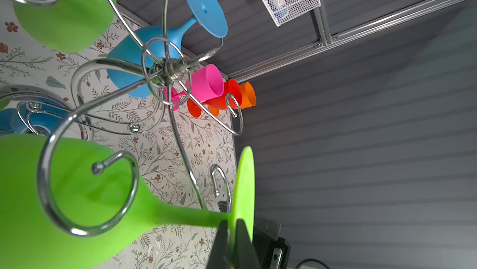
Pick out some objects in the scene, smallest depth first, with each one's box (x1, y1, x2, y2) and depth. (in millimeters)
pink cup: [191, 64, 224, 102]; 608 mm
orange cup: [187, 98, 202, 118]; 730 mm
orange cup: [240, 82, 256, 109]; 771 mm

